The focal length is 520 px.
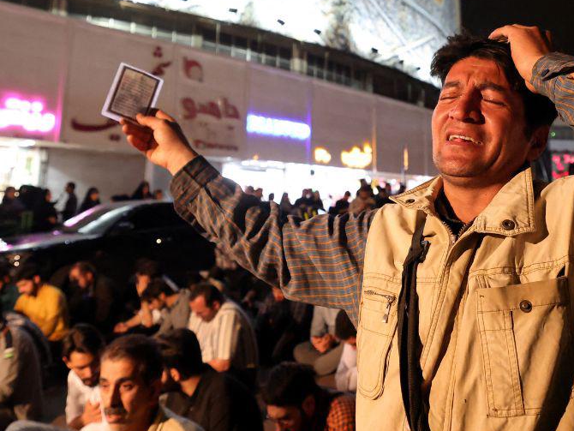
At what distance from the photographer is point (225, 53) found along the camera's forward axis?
19968mm

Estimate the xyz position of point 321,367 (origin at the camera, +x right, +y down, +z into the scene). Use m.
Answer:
(0.45, 1.94, 6.89)

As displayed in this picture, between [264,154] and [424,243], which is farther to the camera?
[264,154]

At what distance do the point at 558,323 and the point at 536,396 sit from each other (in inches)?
6.2

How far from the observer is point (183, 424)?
2736mm

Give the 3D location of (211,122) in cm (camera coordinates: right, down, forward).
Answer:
(-263, -325, 1775)

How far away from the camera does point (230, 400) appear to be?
12.9 feet

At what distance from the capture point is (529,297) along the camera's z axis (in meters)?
1.14

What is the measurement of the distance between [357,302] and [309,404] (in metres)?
2.40

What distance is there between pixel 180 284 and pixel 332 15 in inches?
713

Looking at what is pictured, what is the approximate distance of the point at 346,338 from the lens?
5.90m

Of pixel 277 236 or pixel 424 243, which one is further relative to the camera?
pixel 277 236

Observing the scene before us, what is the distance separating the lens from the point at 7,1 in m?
16.1

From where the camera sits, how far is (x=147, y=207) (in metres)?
9.39

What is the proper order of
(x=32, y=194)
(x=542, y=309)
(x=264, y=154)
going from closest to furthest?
(x=542, y=309) → (x=32, y=194) → (x=264, y=154)

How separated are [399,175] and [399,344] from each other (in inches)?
978

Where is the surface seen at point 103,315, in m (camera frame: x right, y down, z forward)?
(-2.58, 1.38, 7.46)

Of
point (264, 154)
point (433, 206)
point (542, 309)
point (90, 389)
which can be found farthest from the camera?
point (264, 154)

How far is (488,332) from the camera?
115 cm

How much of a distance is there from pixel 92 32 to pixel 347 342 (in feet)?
44.8

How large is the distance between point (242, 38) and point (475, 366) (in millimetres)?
21006

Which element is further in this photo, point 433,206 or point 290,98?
point 290,98

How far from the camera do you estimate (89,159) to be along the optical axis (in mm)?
16344
